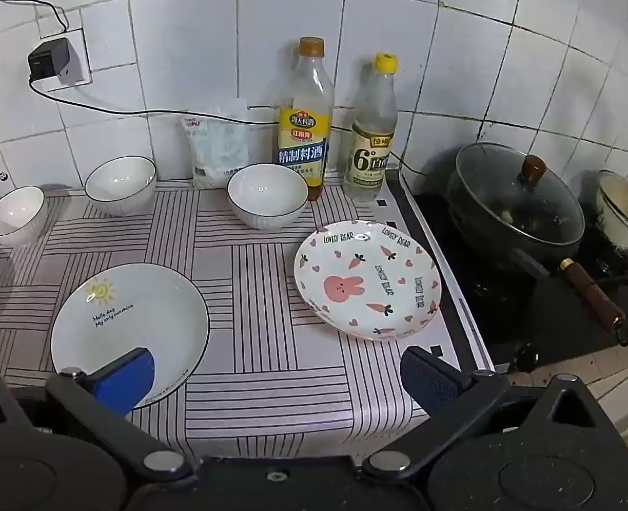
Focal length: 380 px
[request] Range to the point at [461, 83]? Tell me briefly.
[reply] Roughly 603 mm.
[request] What's the distance to the point at [236, 447] from the camera position? Tell me briefly.
[reply] Looks like 383 mm.
[request] Tell me the distance between the point at [51, 342] and the point at [461, 83]. Tell me briefly.
[reply] Just about 757 mm.
[request] Please tell me the depth of the point at [118, 179] as seen from the camera. Tell me briefly.
[reply] 582 mm, roughly.
[request] From where this photo was taken, how far away is the point at [51, 342]? Tell me briefly.
[reply] Roughly 370 mm from the viewpoint.
